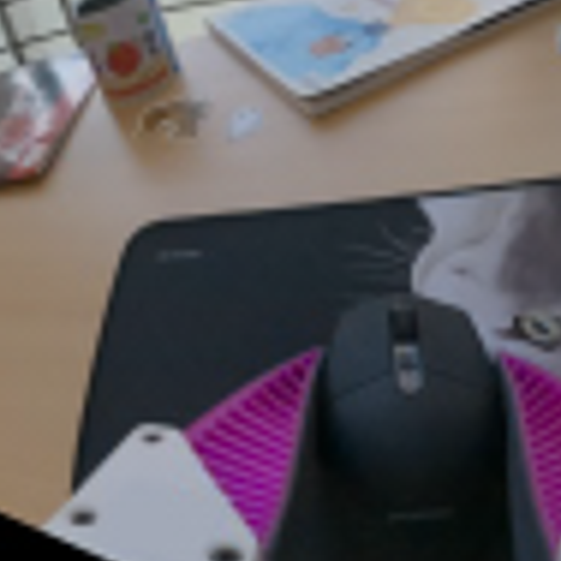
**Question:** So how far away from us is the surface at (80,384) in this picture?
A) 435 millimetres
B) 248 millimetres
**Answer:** B

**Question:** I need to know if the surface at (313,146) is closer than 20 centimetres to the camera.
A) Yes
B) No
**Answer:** B

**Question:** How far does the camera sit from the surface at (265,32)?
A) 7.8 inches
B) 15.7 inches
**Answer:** B

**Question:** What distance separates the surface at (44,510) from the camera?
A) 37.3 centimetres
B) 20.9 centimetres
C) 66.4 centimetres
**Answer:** B

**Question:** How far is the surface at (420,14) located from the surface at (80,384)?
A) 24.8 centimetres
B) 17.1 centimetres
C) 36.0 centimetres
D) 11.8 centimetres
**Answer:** C

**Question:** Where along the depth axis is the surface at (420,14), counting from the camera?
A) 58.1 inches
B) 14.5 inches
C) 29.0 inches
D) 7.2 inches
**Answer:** B

